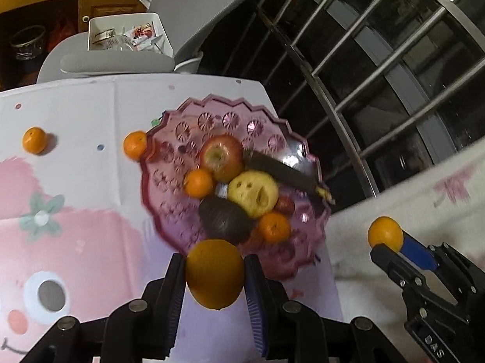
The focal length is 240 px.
If a gradient fades the image to black at its bottom edge, which of the orange near (215, 274) or the yellow fruit near (253, 188) would be dimmed more?
the orange
If a portrait-mode effect kept the foreground crisp and blurred the background, which of the orange near (215, 274) or the yellow fruit near (253, 188) would end up blurrier?
the yellow fruit
Which fits the blank to make this true, farther from or closer to: 'the orange near (215, 274) is ___ the camera than the apple'?
closer to
Sweeping upward from the bottom border of the picture, would the orange near (215, 274) be reached after the apple?
no
